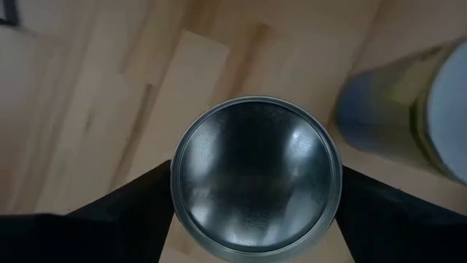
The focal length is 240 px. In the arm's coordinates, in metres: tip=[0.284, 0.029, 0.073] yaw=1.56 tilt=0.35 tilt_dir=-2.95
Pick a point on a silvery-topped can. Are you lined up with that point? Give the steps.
Silvery-topped can: pixel (256, 175)
Spot straight below the gripper: (256, 174)
Offset right in the image: about 0.000 m
Offset up in the image: about 0.002 m
Image right, in the arm's axes = (cos(yaw), sin(yaw)) = (cos(1.56), sin(1.56)) = (0.011, 1.000)
Image up, in the arm's axes = (-sin(yaw), cos(yaw)) = (-1.000, 0.011)
Move = offset right * image right + offset up * image up = 0.000 * (0.011, 1.000) + 0.002 * (-1.000, 0.011) = (-0.002, 0.000) m
Target = tip + move = (0.284, 0.029) + (-0.002, 0.000) = (0.282, 0.029) m
Length of the move = sqrt((-0.002)^2 + 0.000^2) = 0.002 m
Lined up (within 0.02 m)? 0.002 < 0.02, so yes
